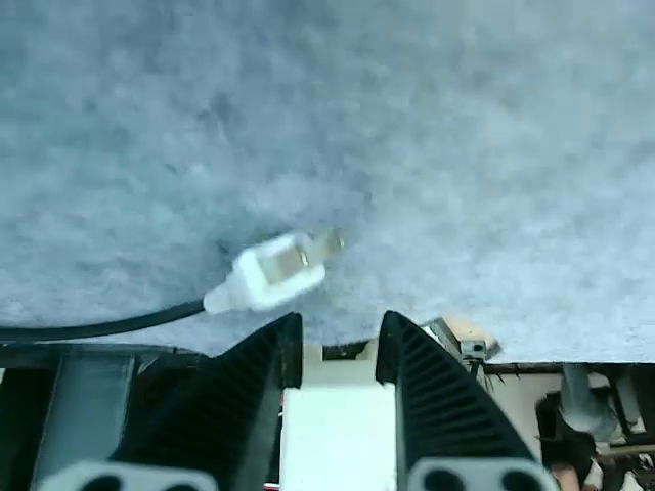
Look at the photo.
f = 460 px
**Question:** Next, the distance between the surface at 143,29 and the surface at 149,475. Give it in centimetres. Leave out the unit.
**Answer:** 6.9

**Question:** Judging from the image, how far is the surface at 253,101 from the surface at 613,204? Give it in centimetres. Leave out the unit.
**Answer:** 9.9

**Question:** What's the depth of the surface at 149,475 in this frame? Give it in centimetres. Leave out the unit.
**Answer:** 7.3

**Question:** I'm trying to tell which is farther from the camera, the surface at 209,71 or the surface at 613,204.
**Answer:** surface at 613,204

**Question:** Is the surface at 221,155 less than 17 centimeters from the camera? Yes or no?
**Answer:** Yes.

**Question:** Measure the straight-line distance from the surface at 108,47 to the surface at 209,71. Give it in centimetres. Leave out the unit.
**Answer:** 1.5

**Question:** Distance from camera to the surface at 253,101: does it exceed 4 centimeters? Yes or no?
**Answer:** Yes.

**Question:** Work out how far the surface at 143,29 is from the camera's viewpoint. Give it in centimetres. Leave out the unit.
**Answer:** 7.0

